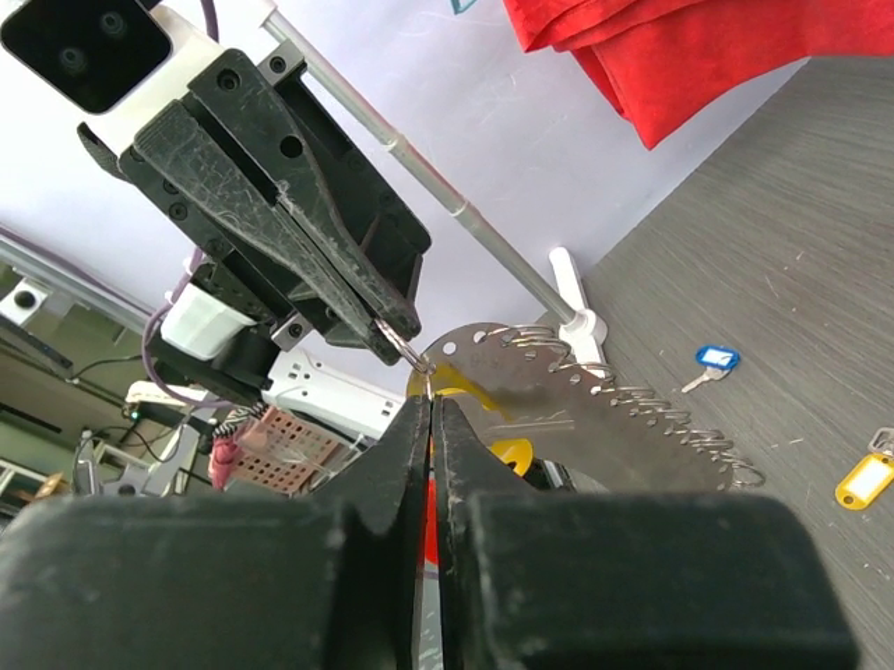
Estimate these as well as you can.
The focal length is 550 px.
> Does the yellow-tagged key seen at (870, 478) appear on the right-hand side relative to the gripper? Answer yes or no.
yes
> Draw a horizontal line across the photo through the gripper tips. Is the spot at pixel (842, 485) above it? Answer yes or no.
no
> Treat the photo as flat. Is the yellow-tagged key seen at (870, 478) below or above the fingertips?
below
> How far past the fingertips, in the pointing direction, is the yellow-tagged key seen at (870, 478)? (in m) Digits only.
0.098
